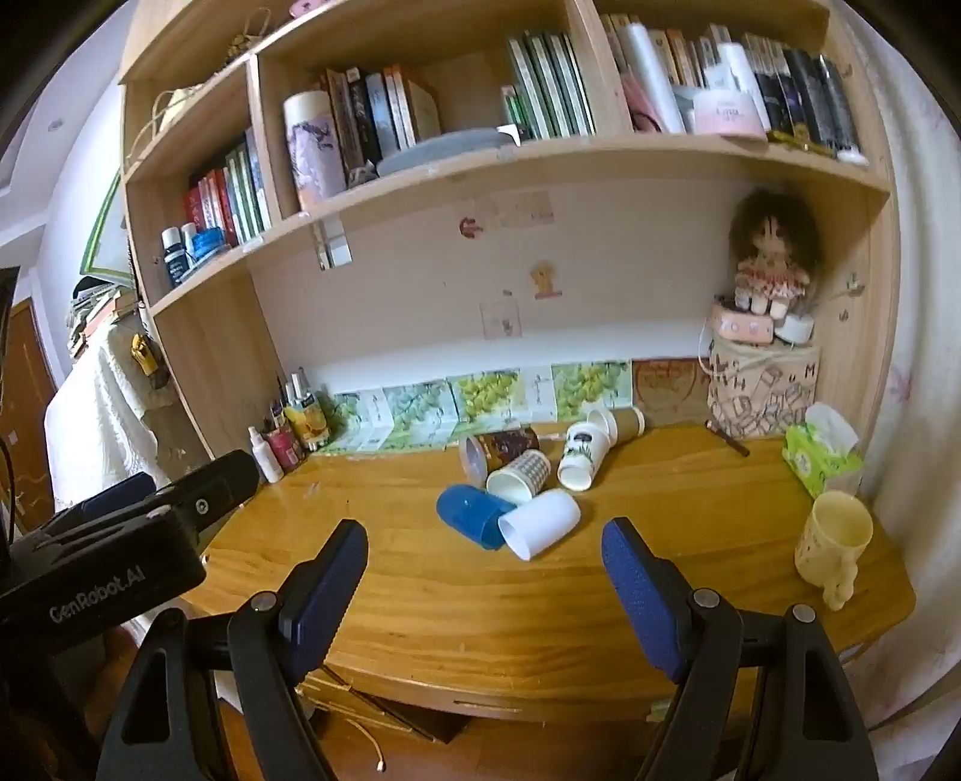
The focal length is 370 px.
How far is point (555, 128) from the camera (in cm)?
35.6
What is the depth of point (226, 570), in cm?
50.0
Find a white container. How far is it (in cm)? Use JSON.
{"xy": [532, 527], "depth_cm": 42.7}
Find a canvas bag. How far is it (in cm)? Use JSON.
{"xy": [762, 386], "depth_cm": 48.3}
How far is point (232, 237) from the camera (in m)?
0.503
